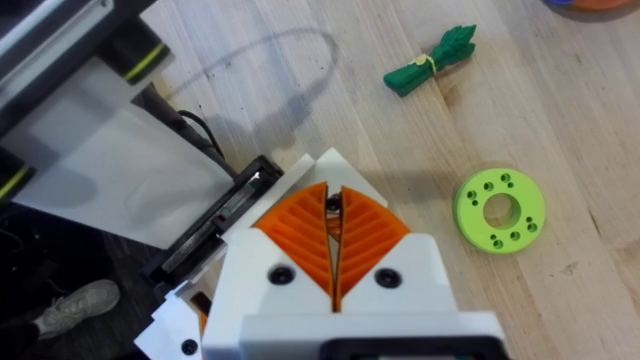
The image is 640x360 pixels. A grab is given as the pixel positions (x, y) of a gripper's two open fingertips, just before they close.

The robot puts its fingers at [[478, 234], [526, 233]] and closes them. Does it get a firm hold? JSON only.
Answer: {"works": false, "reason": "too_narrow"}

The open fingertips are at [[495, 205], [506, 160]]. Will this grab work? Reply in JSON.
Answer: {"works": true}

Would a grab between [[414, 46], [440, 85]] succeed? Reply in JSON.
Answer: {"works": true}

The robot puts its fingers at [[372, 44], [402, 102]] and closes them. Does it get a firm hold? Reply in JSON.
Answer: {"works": false, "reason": "off_balance"}

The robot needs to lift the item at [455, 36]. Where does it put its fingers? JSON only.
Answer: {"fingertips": [[420, 46], [442, 81]]}

